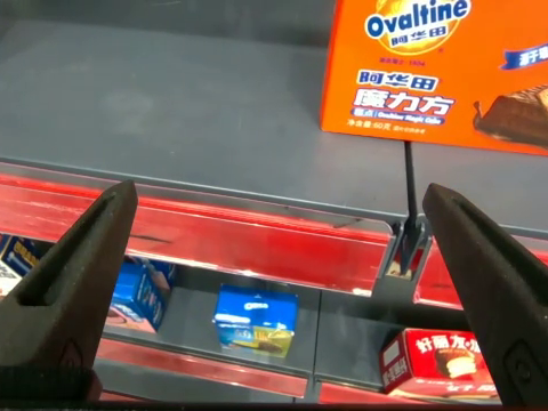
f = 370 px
> depth check: the spot at <330, 273> beyond the spot at <275, 389>? Return JSON.
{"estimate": false}
> Could you work out the distance between the spot at <505, 248> and the spot at <330, 273>, in cm? Return JSON.
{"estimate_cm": 12.3}
> At what distance from the camera does the spot at <162, 371> appear, in cm? Return JSON.
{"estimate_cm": 60.9}
> how far away is the spot at <497, 49> from the spot at <297, 75>
[cm] Return JSON.
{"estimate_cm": 12.1}
> distance from camera to the spot at <497, 49>, in cm? Return JSON.
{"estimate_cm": 17.3}
> distance from camera to the spot at <167, 206>, in cm? Return JSON.
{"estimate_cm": 19.9}
> Distance from camera: which is greater, the spot at <505, 248> or the spot at <297, 75>? Return JSON.
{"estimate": "spot at <297, 75>"}
> need distance the spot at <167, 206> to the spot at <275, 389>
[cm] Return JSON.
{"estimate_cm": 46.5}
